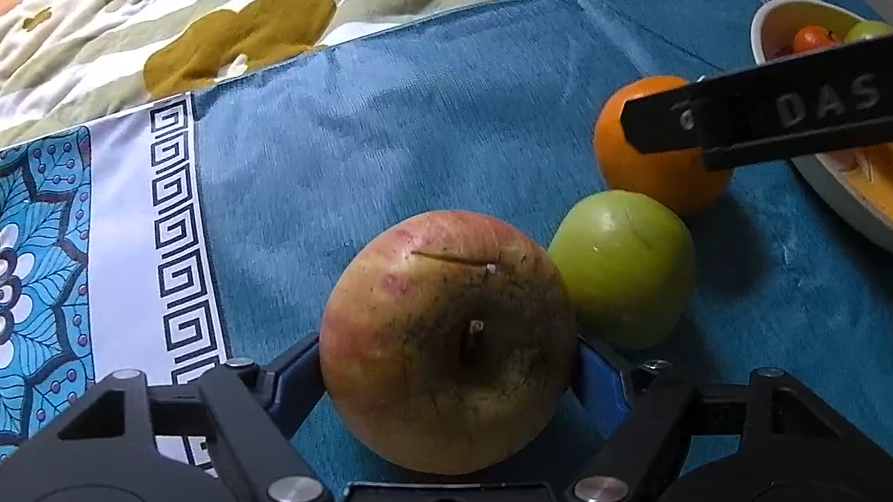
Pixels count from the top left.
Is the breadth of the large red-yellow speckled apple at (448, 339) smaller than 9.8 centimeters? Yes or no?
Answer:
Yes
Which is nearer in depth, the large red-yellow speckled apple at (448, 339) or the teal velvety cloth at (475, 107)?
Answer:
In the comparison between the large red-yellow speckled apple at (448, 339) and the teal velvety cloth at (475, 107), the closer to the camera is the large red-yellow speckled apple.
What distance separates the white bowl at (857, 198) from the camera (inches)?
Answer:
From where the picture was taken, the white bowl at (857, 198) is about 6.9 inches away.
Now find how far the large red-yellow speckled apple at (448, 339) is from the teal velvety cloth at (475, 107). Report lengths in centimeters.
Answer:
The Euclidean distance from the teal velvety cloth at (475, 107) to the large red-yellow speckled apple at (448, 339) measures 15.5 centimeters.
